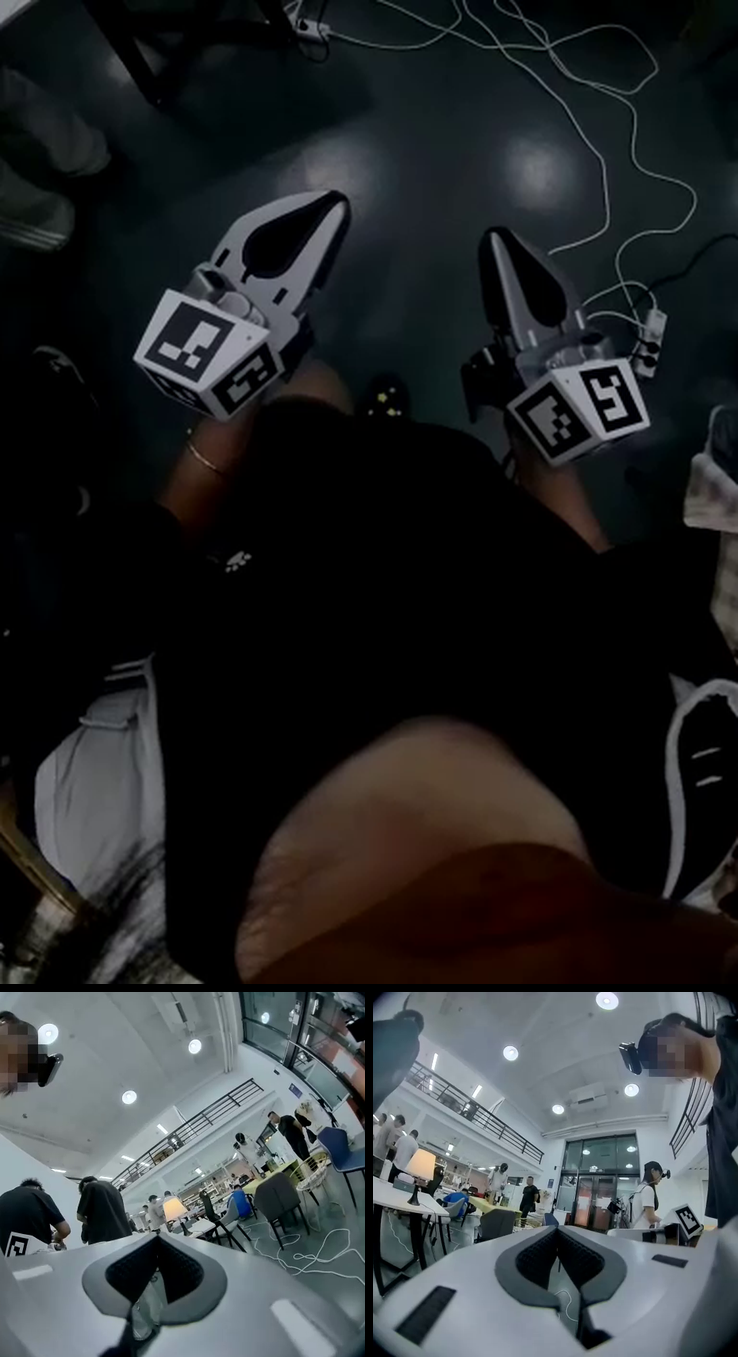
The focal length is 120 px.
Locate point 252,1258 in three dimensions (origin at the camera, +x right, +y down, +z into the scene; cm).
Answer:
(4.4, 5.0, 6.0)

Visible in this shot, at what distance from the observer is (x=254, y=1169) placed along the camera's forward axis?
5.904 feet

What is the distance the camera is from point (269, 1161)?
5.580ft

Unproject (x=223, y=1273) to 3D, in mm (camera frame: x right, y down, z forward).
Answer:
(23, 52, 52)

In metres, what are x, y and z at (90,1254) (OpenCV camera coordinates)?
(-0.056, 0.052, 0.054)

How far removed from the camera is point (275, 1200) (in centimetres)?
99.6

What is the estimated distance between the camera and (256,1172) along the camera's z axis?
1775mm

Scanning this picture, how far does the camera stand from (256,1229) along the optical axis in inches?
73.95

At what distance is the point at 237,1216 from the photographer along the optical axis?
157.8cm

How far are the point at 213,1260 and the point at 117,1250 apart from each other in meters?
0.06

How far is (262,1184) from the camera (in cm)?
103.3

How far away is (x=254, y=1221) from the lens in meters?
2.21

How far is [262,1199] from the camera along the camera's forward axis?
104.4 centimetres
